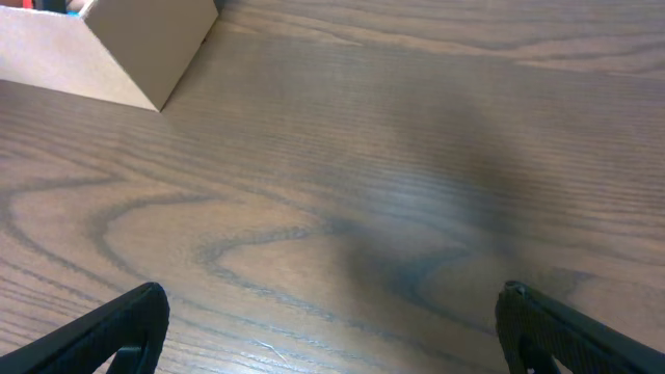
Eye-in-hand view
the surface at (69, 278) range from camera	0.244 metres
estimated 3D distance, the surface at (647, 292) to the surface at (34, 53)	0.487 metres
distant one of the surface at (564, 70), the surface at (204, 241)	the surface at (564, 70)
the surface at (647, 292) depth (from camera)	0.213 metres
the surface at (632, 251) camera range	0.224 metres
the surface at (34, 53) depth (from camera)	0.279 metres
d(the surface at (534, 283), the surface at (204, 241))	0.231 metres
